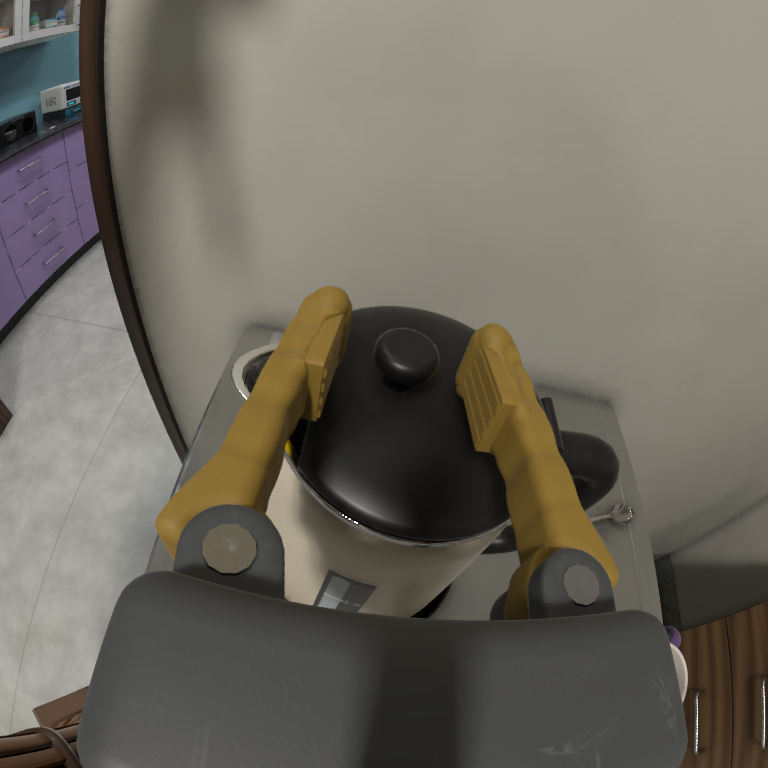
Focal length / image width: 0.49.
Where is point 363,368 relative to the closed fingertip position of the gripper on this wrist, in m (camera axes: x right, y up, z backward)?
(-0.016, -0.009, -0.016)

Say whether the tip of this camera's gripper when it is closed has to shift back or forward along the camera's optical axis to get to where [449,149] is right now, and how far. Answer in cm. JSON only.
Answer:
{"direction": "forward", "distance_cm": 15.5}

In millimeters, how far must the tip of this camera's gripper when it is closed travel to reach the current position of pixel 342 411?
34

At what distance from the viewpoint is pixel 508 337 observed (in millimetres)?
124

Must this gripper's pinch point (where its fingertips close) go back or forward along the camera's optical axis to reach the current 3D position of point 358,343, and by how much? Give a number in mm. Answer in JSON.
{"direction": "forward", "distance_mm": 25}

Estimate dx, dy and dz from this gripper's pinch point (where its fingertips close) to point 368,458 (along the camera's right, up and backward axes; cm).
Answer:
(-1.3, -4.0, 1.0)

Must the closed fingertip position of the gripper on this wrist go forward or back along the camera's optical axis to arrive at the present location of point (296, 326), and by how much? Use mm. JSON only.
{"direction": "back", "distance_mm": 25}

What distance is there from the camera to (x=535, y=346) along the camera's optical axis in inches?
17.82

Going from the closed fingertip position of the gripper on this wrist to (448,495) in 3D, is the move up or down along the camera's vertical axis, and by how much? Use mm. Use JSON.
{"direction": "down", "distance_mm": 52}

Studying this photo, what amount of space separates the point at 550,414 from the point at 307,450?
0.108 meters

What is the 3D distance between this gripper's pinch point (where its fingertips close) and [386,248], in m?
0.270

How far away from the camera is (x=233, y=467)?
0.068 meters

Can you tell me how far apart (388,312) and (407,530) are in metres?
0.103

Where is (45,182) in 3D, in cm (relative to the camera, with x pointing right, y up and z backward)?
(-171.8, 102.3, -118.4)

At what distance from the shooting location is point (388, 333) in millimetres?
136

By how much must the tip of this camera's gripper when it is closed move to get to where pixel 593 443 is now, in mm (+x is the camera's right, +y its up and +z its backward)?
(97, -45, -35)

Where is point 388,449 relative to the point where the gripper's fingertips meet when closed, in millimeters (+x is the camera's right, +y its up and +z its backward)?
(-7, -37, 7)

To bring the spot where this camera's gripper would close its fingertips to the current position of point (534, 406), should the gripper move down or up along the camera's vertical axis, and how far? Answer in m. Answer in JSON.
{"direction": "down", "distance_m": 0.022}

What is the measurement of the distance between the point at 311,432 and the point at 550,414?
0.106 m

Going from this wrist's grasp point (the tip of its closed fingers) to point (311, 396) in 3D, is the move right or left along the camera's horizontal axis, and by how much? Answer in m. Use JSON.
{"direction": "left", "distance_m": 0.028}
